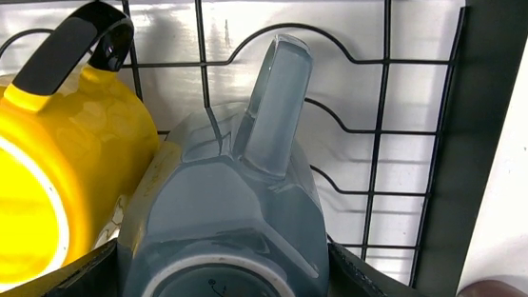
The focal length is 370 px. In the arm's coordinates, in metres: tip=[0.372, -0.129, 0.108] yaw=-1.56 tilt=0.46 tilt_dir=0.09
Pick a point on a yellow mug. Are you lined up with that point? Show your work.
Yellow mug: at (48, 148)
Where the gripper would land: (227, 248)
Error right in the picture ≈ -0.060 m
Error up in the picture ≈ 0.043 m
Picture right, in the arm's axes = (cos(yaw), sin(yaw)) = (cos(-1.56), sin(-1.56)) = (0.011, -1.000)
Picture up, in the arm's axes = (-sin(yaw), cos(yaw)) = (1.000, 0.011)
Move = error right × picture right + error up × picture up = -0.060 × (0.011, -1.000) + 0.043 × (1.000, 0.011) = (0.042, 0.060) m
Goal = tip + move = (0.372, -0.129) + (0.042, 0.060) = (0.414, -0.069) m
Distance to move = √(0.042² + 0.060²) = 0.073 m
Lined up (within 0.02 m)? 0.073 ≥ 0.02, so no
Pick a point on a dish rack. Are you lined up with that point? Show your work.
Dish rack: at (407, 99)
Where the gripper would land: (227, 248)
Error right in the picture ≈ 0.095 m
Error up in the picture ≈ 0.046 m
Picture right, in the arm's axes = (cos(yaw), sin(yaw)) = (cos(-1.56), sin(-1.56)) = (0.011, -1.000)
Picture up, in the arm's axes = (-sin(yaw), cos(yaw)) = (1.000, 0.011)
Move = error right × picture right + error up × picture up = 0.095 × (0.011, -1.000) + 0.046 × (1.000, 0.011) = (0.047, -0.094) m
Goal = tip + move = (0.372, -0.129) + (0.047, -0.094) = (0.419, -0.223) m
Distance to move = √(0.047² + (-0.094)²) = 0.105 m
Lined up (within 0.02 m)? 0.105 ≥ 0.02, so no
